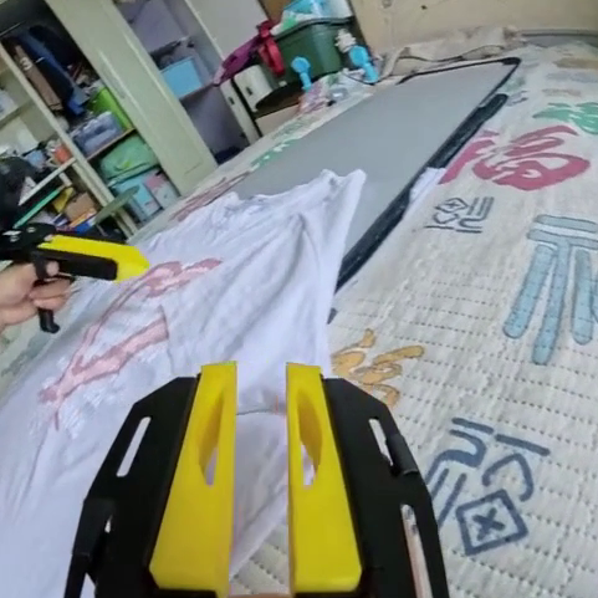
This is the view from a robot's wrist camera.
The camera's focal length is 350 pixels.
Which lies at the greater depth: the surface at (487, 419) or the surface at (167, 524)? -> the surface at (487, 419)
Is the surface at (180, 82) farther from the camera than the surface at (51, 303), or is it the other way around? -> the surface at (180, 82)
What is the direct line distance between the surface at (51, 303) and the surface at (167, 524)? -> approx. 0.355 m
